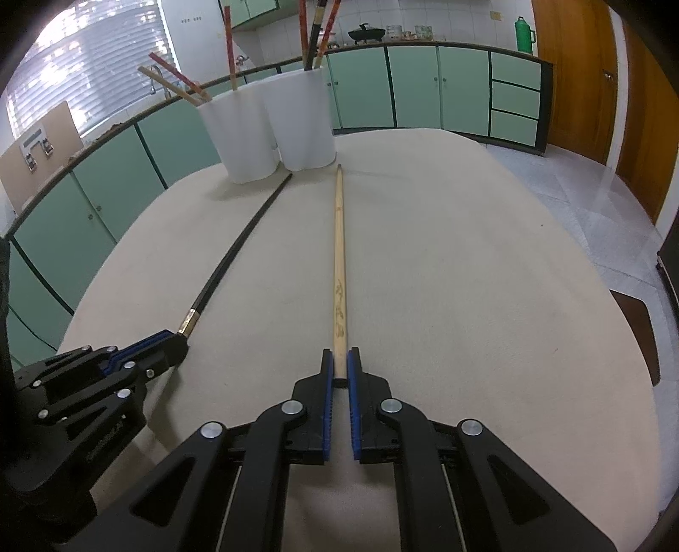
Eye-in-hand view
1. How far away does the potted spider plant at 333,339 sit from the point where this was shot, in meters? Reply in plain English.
I can't answer that: there isn't a potted spider plant in the photo.
2. Can you tell me whether the holders at 271,128 or the point at 327,416 is closer to the camera? Reply in plain English.
Out of the holders at 271,128 and the point at 327,416, closest to the camera is the point at 327,416.
3. Is a long wooden chopstick visible? Reply YES or NO.
YES
